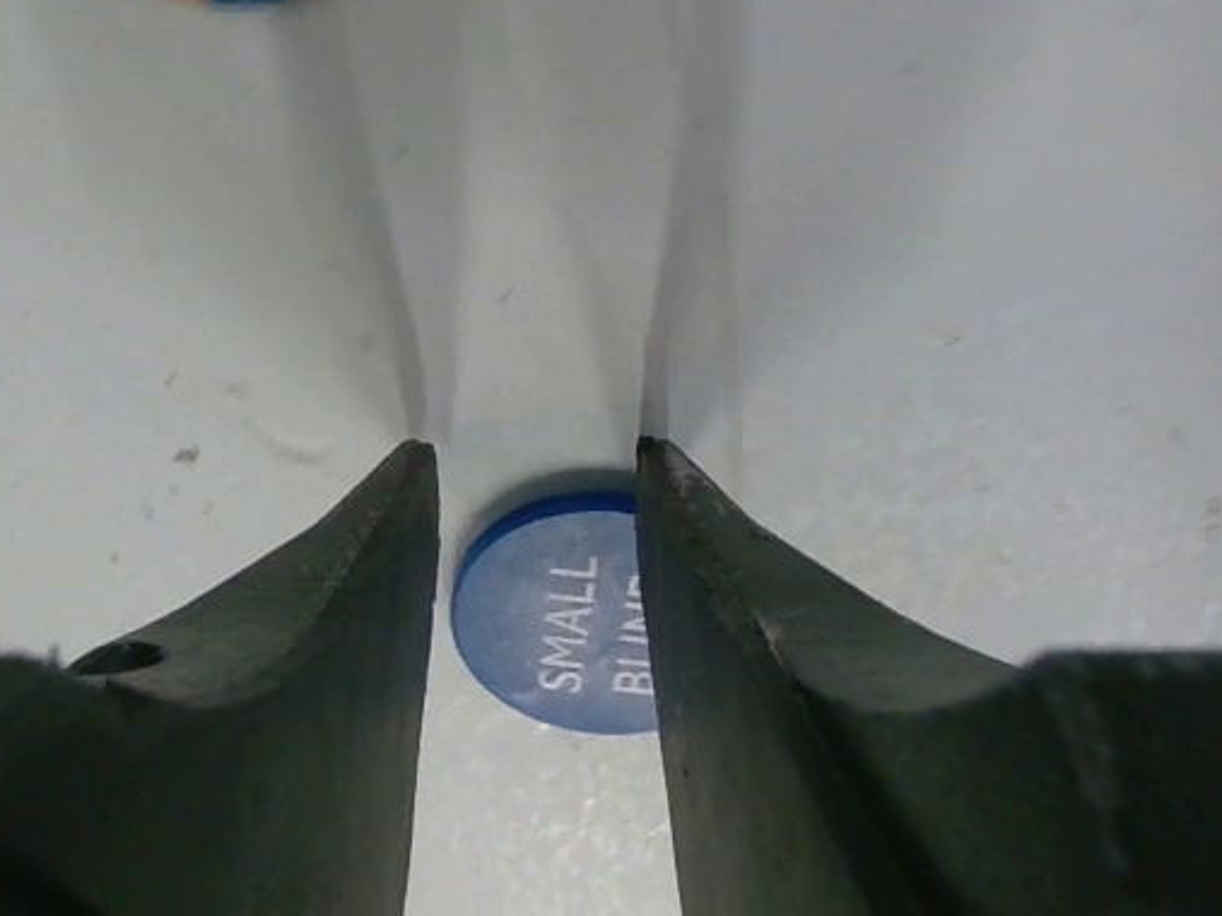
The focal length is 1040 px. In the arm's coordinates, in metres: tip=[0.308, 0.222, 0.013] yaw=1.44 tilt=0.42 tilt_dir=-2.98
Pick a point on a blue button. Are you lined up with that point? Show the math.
Blue button: at (548, 601)
Where the gripper would land: (537, 453)
Error right in the image ~ 0.002 m
Error up in the image ~ -0.026 m
Image right, in the arm's axes = (cos(yaw), sin(yaw)) = (cos(1.44), sin(1.44)) = (0.130, 0.991)
Image up, in the arm's axes = (-sin(yaw), cos(yaw)) = (-0.991, 0.130)
Move = error right * image right + error up * image up = 0.002 * (0.130, 0.991) + (-0.026) * (-0.991, 0.130) = (0.026, -0.001) m
Goal = tip + move = (0.308, 0.222) + (0.026, -0.001) = (0.334, 0.221) m
Distance to move = sqrt(0.026**2 + (-0.001)**2) = 0.026 m
Lined up (within 0.02 m)? 0.026 >= 0.02, so no
